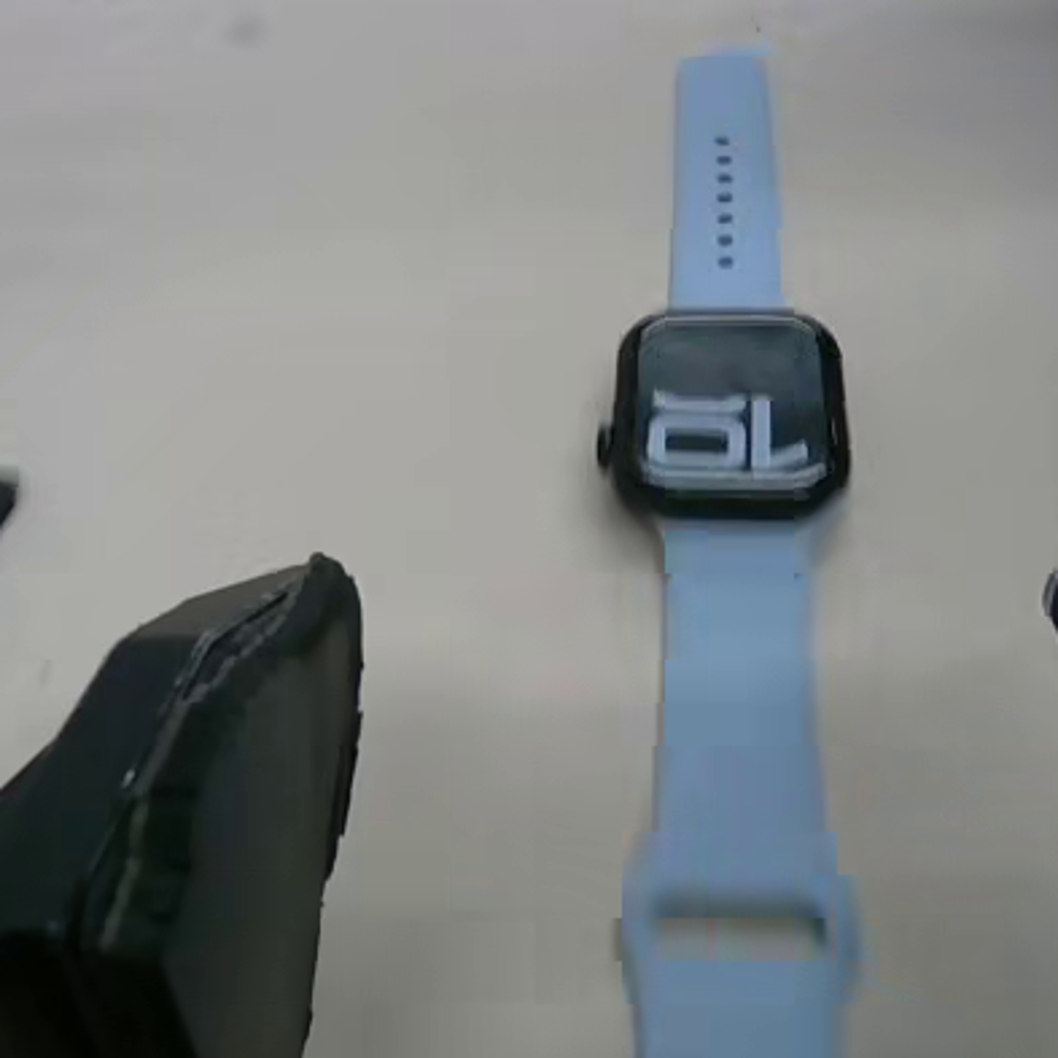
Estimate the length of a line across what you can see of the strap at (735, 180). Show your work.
Real size ≈ 2.1 cm
Endpoints: (677, 180), (776, 180)
Size in pixels = 776 - 677 = 99 px
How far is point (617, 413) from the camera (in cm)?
16.3
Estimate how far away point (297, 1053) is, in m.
0.076
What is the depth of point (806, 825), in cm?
12.7
